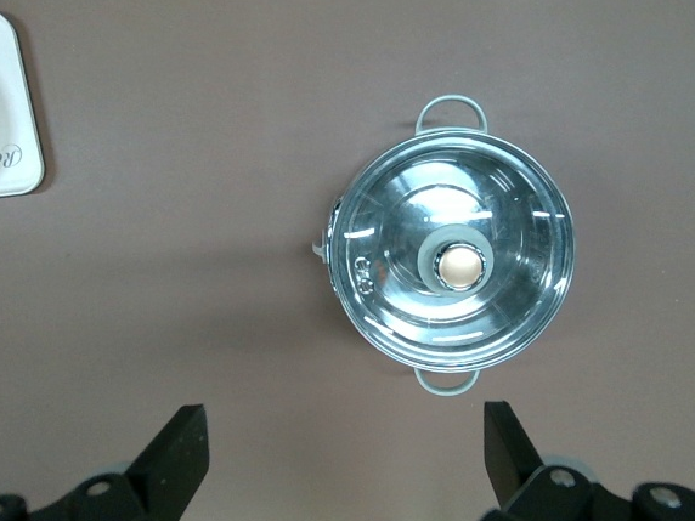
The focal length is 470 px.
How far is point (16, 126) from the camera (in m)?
0.574
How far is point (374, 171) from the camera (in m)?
0.463
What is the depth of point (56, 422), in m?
0.634
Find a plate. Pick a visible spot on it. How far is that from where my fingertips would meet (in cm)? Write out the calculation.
Where the fingertips would meet: at (346, 411), depth ~ 16.4 cm
Plate: at (13, 153), depth ~ 57.9 cm
Forward = object depth - fingertip depth = 57.9 - 16.4 = 41.5 cm
Right of the fingertips ~ -44.1 cm
Down from the fingertips ~ -16.7 cm
Straight-line distance = sqrt(forward**2 + right**2 + down**2) = sqrt(41.5**2 + (-44.1)**2 + (-16.7)**2) = 62.8 cm
